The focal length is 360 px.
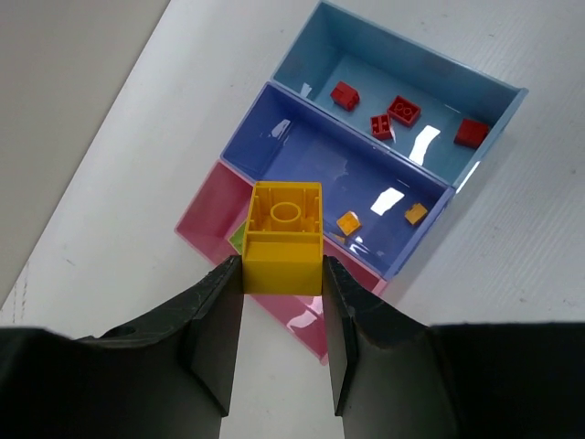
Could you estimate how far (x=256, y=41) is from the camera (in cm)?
37.7

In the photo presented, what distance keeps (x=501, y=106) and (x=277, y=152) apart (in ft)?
0.629

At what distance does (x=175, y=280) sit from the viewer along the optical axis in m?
0.385

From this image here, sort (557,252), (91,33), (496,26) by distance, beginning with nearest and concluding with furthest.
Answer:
(557,252) → (496,26) → (91,33)

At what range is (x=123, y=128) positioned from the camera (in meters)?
0.433

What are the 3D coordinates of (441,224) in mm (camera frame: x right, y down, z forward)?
(121, 0, 297)

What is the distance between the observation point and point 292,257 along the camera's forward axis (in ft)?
0.448

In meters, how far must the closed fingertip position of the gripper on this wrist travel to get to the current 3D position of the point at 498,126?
0.169

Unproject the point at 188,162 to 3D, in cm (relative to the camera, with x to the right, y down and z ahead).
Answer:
(-11.7, -6.9, 39.4)

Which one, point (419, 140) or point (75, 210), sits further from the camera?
point (75, 210)

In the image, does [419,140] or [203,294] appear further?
[419,140]

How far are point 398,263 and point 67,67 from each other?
1.313 ft

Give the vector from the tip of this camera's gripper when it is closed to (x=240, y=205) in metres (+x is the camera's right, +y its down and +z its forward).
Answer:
(-0.048, -0.036, 0.207)

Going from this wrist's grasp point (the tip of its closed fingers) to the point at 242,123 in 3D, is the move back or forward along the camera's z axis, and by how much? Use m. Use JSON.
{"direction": "forward", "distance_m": 0.139}

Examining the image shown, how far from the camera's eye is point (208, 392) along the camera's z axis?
88 mm

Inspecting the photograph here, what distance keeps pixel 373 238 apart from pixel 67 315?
15.16 inches

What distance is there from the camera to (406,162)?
0.245 meters

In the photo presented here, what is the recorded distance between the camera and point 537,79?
0.922ft

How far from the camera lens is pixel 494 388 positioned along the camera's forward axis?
1.20 inches

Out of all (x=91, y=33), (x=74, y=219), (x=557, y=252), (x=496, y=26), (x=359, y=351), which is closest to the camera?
(x=359, y=351)

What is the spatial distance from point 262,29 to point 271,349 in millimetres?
327

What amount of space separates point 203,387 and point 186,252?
1.031 ft

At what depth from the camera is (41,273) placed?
0.460 m

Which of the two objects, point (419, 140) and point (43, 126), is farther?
point (43, 126)

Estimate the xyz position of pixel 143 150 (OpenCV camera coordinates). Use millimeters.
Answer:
(-179, -87, 418)

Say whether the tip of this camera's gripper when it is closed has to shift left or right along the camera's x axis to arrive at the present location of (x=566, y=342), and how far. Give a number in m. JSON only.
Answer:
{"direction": "right", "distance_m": 0.031}

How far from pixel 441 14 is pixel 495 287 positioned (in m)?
0.239
